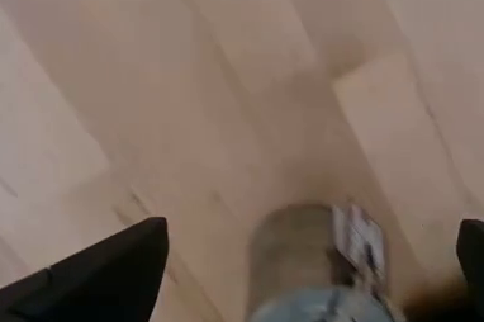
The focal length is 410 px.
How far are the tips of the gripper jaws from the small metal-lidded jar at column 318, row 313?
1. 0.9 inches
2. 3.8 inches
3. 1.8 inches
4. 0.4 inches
2
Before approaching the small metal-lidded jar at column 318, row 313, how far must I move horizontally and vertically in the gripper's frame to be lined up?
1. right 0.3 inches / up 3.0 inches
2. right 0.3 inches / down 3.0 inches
2
